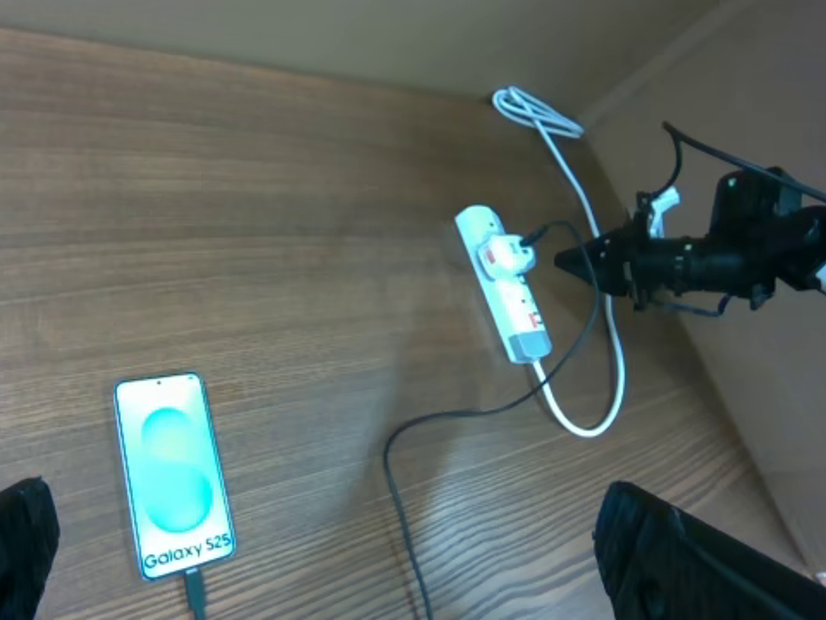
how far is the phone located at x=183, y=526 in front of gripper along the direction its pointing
Only counting the approach direction, the phone located at x=183, y=526 is forward of the fingertip plane by 0.228 m.

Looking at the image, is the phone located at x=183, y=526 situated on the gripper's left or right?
To reach the phone located at x=183, y=526, the hand has to go left.

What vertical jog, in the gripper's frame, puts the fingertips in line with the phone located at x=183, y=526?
For the arm to point straight at the phone located at x=183, y=526, its up/down shift in the end effector's frame is 0.251 m down.

